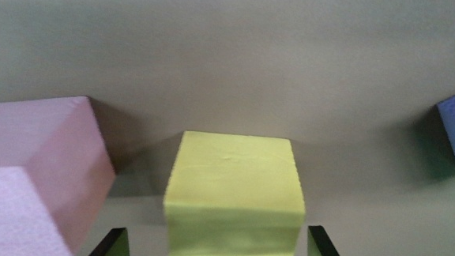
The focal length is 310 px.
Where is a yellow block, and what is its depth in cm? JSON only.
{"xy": [231, 201], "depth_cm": 13.3}
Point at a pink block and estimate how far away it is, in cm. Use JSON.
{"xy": [40, 174], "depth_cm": 12.8}
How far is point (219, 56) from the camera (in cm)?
15.9
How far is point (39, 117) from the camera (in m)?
0.155
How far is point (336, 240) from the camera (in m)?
0.229
